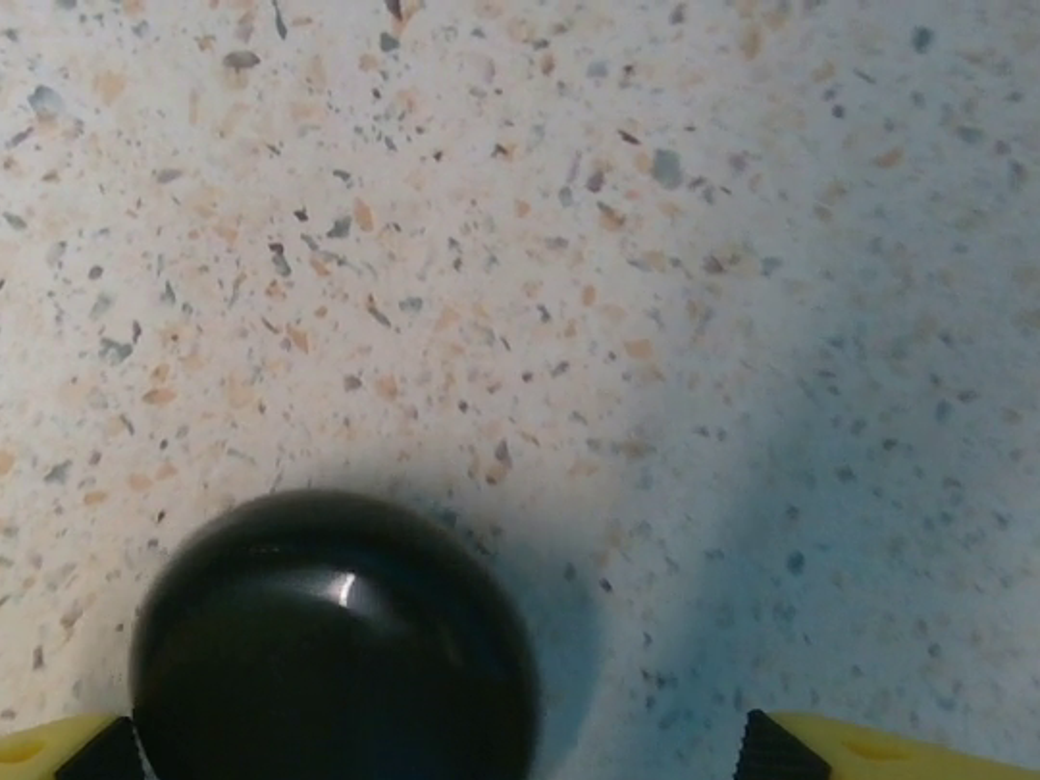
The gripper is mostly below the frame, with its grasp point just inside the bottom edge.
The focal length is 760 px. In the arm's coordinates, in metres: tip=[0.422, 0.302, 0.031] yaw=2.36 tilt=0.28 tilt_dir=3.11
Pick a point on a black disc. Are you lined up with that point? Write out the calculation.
Black disc: pixel (336, 707)
Going straight down, the gripper lands at: (437, 750)
Error right in the image ≈ -0.012 m
Error up in the image ≈ 0.008 m
Image right, in the arm's axes = (cos(yaw), sin(yaw)) = (cos(2.36), sin(2.36)) = (-0.710, 0.704)
Image up, in the arm's axes = (-sin(yaw), cos(yaw)) = (-0.704, -0.710)
Move = error right * image right + error up * image up = -0.012 * (-0.710, 0.704) + 0.008 * (-0.704, -0.710) = (0.003, -0.014) m
New position = tip + move = (0.422, 0.302) + (0.003, -0.014) = (0.425, 0.288) m
Length of the move = sqrt(0.003^2 + (-0.014)^2) = 0.014 m
Lined up (within 0.02 m)? 0.014 < 0.02, so yes
